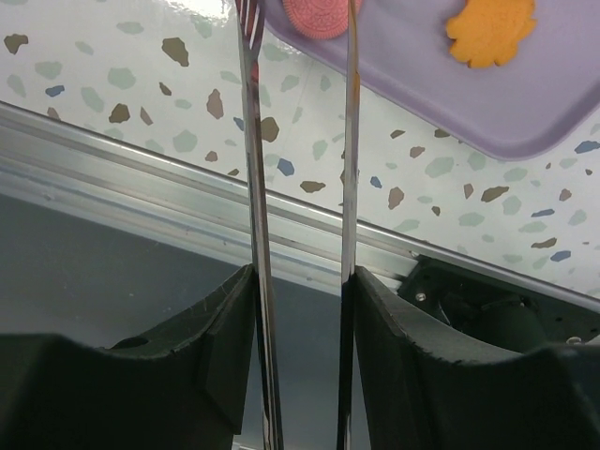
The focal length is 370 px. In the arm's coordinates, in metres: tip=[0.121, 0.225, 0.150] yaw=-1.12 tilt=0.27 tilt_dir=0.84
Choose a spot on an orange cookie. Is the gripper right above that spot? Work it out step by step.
Orange cookie: pixel (488, 28)
Going straight down, the gripper lands at: (326, 137)
Error right in the image ~ 0.088 m
Error up in the image ~ 0.075 m
Image right, in the arm's axes = (cos(yaw), sin(yaw)) = (cos(-1.12), sin(-1.12)) = (0.436, -0.900)
Image up, in the arm's axes = (-sin(yaw), cos(yaw)) = (0.900, 0.436)
Move = error right * image right + error up * image up = 0.088 * (0.436, -0.900) + 0.075 * (0.900, 0.436) = (0.106, -0.046) m
Goal = tip + move = (0.121, 0.225) + (0.106, -0.046) = (0.227, 0.179) m
Distance to move = sqrt(0.106**2 + (-0.046)**2) = 0.116 m
Lined up (within 0.02 m)? 0.116 >= 0.02, so no
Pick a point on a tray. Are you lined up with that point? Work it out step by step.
Tray: pixel (513, 110)
Going straight down, the gripper lands at: (326, 137)
Error right in the image ~ 0.121 m
Error up in the image ~ 0.026 m
Image right, in the arm's axes = (cos(yaw), sin(yaw)) = (cos(-1.12), sin(-1.12)) = (0.436, -0.900)
Image up, in the arm's axes = (-sin(yaw), cos(yaw)) = (0.900, 0.436)
Move = error right * image right + error up * image up = 0.121 * (0.436, -0.900) + 0.026 * (0.900, 0.436) = (0.076, -0.098) m
Goal = tip + move = (0.121, 0.225) + (0.076, -0.098) = (0.197, 0.127) m
Distance to move = sqrt(0.076**2 + (-0.098)**2) = 0.124 m
Lined up (within 0.02 m)? 0.124 >= 0.02, so no
